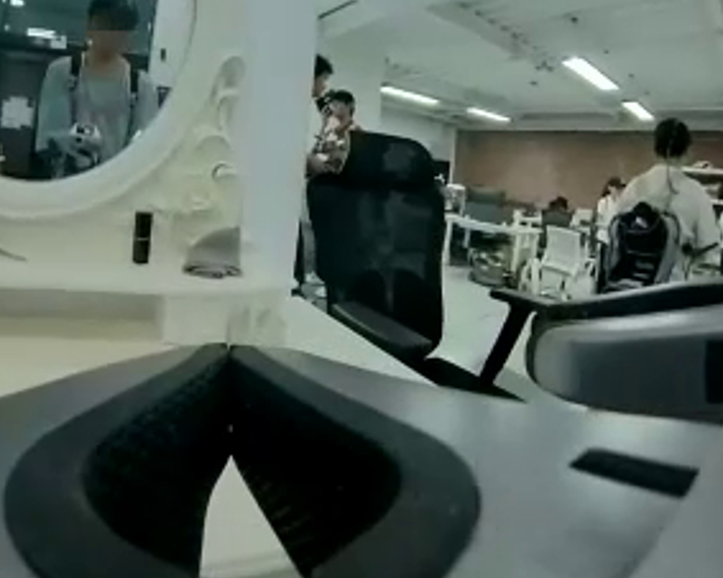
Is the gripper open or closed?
The gripper looks closed, with the tips of its two dark fingers meeting.
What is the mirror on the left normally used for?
It is normally used for people to look at their own reflection.
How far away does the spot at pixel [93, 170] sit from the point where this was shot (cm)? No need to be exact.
41 cm
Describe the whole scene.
This is a large indoor room with ceiling lights, white tables and several chairs, seen past dark gripper parts in the foreground. On the left is a white vanity with a decorative frame around a mirror, with a few small items on its surface. Several people are in the room, including one on the right seen from behind wearing a backpack.
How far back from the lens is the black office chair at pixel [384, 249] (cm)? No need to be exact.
119 cm
